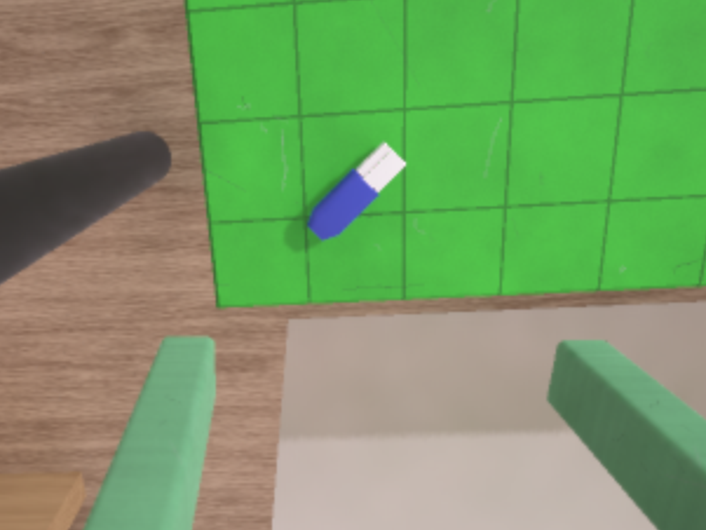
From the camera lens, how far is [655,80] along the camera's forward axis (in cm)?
23.7

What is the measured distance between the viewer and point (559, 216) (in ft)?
0.82

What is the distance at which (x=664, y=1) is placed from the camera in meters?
0.23

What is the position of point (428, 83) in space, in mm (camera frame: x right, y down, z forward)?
(27, -68, 229)

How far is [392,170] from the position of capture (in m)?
0.23

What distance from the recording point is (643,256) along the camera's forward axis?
257 millimetres

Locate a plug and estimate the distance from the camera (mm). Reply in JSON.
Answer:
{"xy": [355, 193], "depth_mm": 228}

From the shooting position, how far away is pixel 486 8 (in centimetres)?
22.4

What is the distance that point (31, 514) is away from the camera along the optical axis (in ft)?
3.30

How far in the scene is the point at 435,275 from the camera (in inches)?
9.92

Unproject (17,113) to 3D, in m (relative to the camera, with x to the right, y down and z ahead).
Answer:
(-0.567, -0.256, 0.928)
